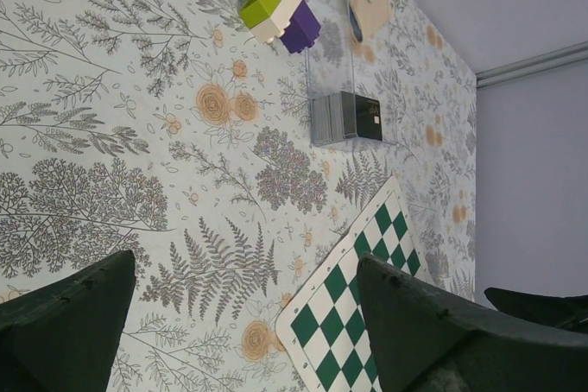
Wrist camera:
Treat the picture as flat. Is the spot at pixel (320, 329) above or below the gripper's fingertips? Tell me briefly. In the picture, the spot at pixel (320, 329) is below the gripper's fingertips.
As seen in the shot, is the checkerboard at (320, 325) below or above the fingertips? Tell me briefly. The checkerboard at (320, 325) appears below the fingertips in the shot.
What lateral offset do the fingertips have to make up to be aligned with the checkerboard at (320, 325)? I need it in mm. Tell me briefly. Approximately 89 mm right.
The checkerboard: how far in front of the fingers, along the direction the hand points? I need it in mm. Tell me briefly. Something like 99 mm.
